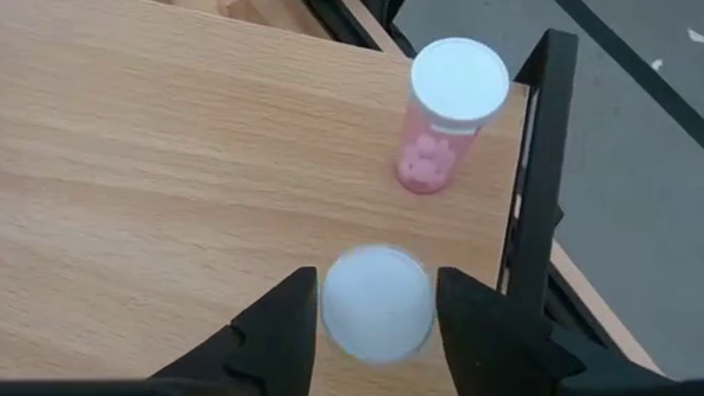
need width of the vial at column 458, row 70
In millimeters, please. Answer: 23 millimeters
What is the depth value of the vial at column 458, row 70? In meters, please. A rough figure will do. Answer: Roughly 0.12 meters from the viewpoint.
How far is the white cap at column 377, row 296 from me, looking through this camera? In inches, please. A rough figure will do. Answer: 4 inches.
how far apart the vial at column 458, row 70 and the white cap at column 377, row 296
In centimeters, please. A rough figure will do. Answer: roughly 7 centimeters
